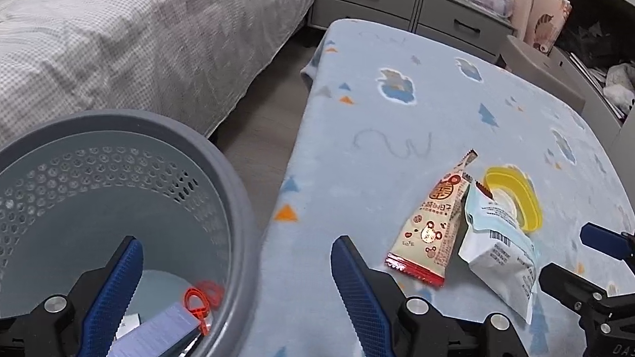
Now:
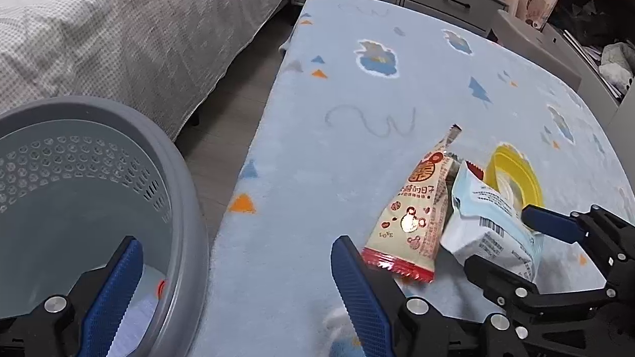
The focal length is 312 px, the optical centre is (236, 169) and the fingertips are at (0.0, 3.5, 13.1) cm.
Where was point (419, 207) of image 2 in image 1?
[437, 222]
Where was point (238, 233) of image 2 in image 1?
[284, 239]
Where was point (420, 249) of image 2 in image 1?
[435, 258]
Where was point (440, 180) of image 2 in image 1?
[457, 200]
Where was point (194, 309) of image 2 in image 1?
[251, 302]
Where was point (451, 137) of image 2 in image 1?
[468, 161]
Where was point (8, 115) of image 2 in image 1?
[52, 122]
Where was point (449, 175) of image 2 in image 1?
[464, 195]
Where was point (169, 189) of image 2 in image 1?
[225, 198]
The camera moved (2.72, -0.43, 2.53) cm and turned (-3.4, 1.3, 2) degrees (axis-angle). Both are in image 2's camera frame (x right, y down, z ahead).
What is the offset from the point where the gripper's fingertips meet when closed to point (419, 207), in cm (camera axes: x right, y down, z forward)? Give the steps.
Same point in image 1: (437, 222)
Lens distortion: too large to triangulate
Depth by eye ≈ 16.7 cm
Right of the camera ≈ 11.2 cm
Down from the camera ≈ 2.3 cm
From the fingertips = (right, down, depth) − fingertips = (11.2, 2.3, 16.7) − (0.0, 3.5, 13.1) = (11.2, -1.2, 3.6) cm
If I closed now, would that point be between the fingertips? no
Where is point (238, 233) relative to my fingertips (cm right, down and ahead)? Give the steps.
Same point in image 1: (284, 239)
Lens distortion: small
Without the rotation = (284, 239) rotated by (3.4, -1.3, -2) degrees = (278, 218)
Shift in x = 278 − 238 = 40 px
Pixels from centre = 278 − 236 = 42 px
Depth = (focal length × move right − pixels from centre × move ahead) ÷ shift = (312 × 2.72 − 42 × 2.53) ÷ 40 = (848.64 − 106.26) ÷ 40 = 742.38 ÷ 40 = 18.6 cm
Right of the camera = (x − centre x) × depth ÷ focal length = (238 − 236) × 18.6 ÷ 312 = 0.1 cm
Down from the camera = (y − centre y) × depth ÷ focal length = (233 − 169) × 18.6 ÷ 312 = 3.8 cm
From the fingertips = (right, down, depth) − fingertips = (0.1, 3.8, 18.6) − (0.0, 3.5, 13.1) = (0.1, 0.3, 5.5) cm
If I closed now, would that point be between the fingertips? no
